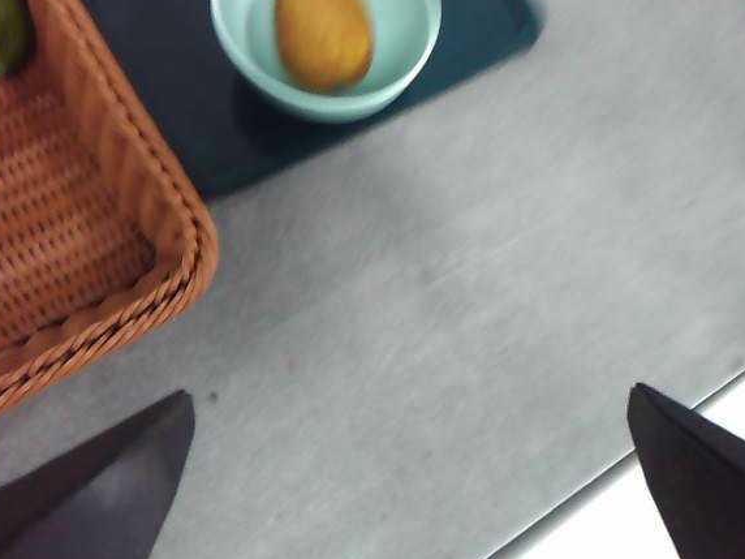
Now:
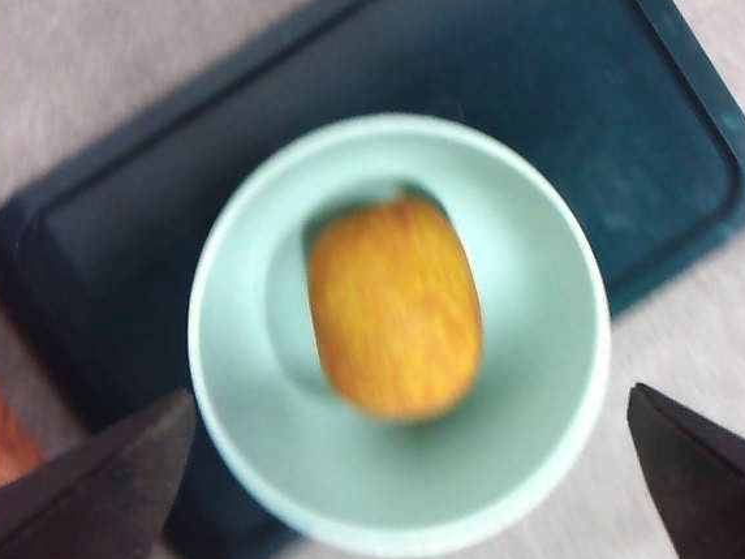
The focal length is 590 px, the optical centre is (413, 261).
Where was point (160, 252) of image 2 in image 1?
[176, 7]
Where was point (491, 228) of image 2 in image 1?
out of view
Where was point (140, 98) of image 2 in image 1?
out of view
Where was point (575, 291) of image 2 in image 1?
[423, 11]
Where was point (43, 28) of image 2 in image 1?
out of view
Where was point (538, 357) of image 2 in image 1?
[404, 59]
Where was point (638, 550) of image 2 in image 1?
[466, 220]
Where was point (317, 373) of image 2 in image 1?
[271, 72]
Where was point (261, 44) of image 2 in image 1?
out of view
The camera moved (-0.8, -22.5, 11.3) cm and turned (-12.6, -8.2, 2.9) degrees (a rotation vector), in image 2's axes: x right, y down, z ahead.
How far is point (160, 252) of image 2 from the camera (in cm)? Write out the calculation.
Same point in image 1: (176, 7)
Lens distortion: small
With the camera's turn undone = (176, 7) rotated by (12.6, 8.2, -2.9) degrees = (230, -135)
Parallax in y = -135 - 252 = -387 px
Pixels from centre = -135 - 261 = -396 px
Depth = (focal length * move down - pixels from centre * move ahead) / parallax = (590 * (-22.5) - (-396) * 11.3) / (-387) = (-13275 - (-4474.8)) / (-387) = -8800.2 / (-387) = 22.7 cm
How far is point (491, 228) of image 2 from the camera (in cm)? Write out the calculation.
Same point in image 1: out of view, so can't triangulate
Depth ≈ 20.2 cm
